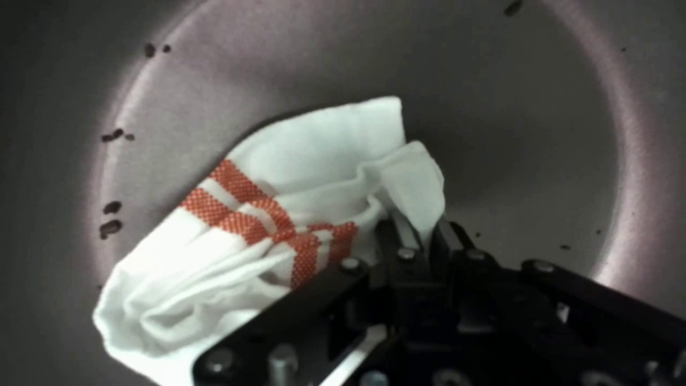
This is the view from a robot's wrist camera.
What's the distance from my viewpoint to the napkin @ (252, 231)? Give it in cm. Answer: about 15.9 centimetres
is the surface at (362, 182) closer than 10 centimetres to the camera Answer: no
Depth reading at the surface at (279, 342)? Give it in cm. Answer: about 9.0 centimetres
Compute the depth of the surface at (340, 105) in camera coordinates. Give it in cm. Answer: about 15.7 centimetres
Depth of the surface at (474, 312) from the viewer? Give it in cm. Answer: about 11.1 centimetres
